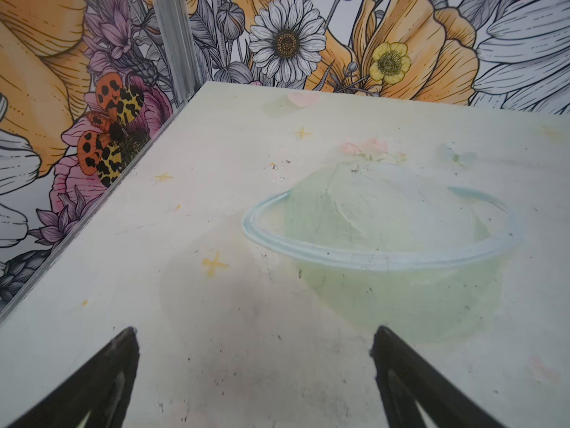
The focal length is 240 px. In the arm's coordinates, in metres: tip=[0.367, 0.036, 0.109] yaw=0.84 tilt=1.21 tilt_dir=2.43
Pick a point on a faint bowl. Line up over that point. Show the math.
Faint bowl: pixel (382, 241)
Going straight down, the gripper lands at: (262, 388)
Gap right in the image ≈ 0.119 m
Gap up in the image ≈ 0.108 m
Image right, in the arm's axes = (cos(yaw), sin(yaw)) = (cos(0.84), sin(0.84)) = (0.667, 0.745)
Image up, in the arm's axes = (-sin(yaw), cos(yaw)) = (-0.745, 0.667)
Move = gap right * image right + gap up * image up = 0.119 * (0.667, 0.745) + 0.108 * (-0.745, 0.667) = (-0.001, 0.161) m
Target = tip + move = (0.367, 0.036) + (-0.001, 0.161) = (0.366, 0.197) m
Length of the move = sqrt((-0.001)^2 + 0.161^2) = 0.161 m
Lined up already (within 0.02 m)? 0.161 >= 0.02, so no
